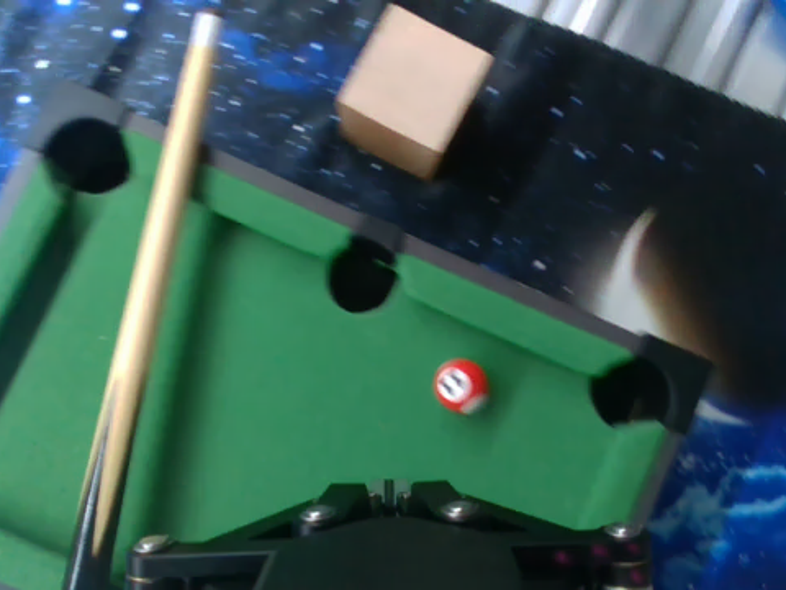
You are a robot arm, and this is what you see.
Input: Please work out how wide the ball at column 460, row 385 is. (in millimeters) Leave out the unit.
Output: 24
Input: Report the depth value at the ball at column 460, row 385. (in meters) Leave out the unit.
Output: 0.339
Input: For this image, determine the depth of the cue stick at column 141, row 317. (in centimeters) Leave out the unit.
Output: 33.1
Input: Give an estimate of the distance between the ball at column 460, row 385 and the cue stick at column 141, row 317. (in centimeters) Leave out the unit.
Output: 14.7
